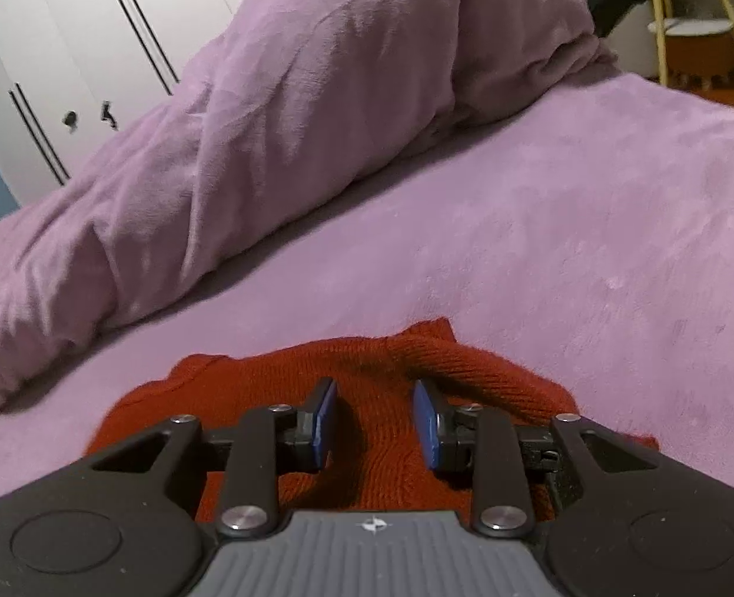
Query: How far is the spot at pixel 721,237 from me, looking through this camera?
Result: 15.0 centimetres
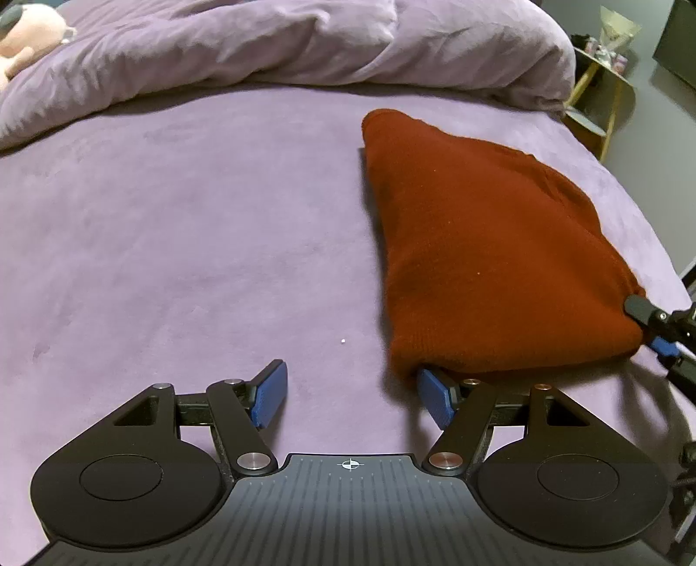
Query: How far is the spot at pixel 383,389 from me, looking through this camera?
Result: 16.7 centimetres
